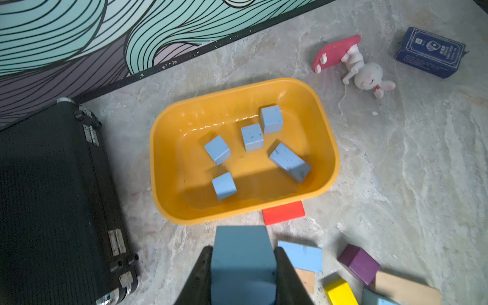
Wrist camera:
Prompt: open gripper how much for the blue block @ (283, 158)? Measure in m. Return JSON.
Response: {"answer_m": 0.030}

Prompt: In the real world, how long is the blue block @ (283, 158)? Measure in m. Return JSON.
Response: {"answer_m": 0.061}

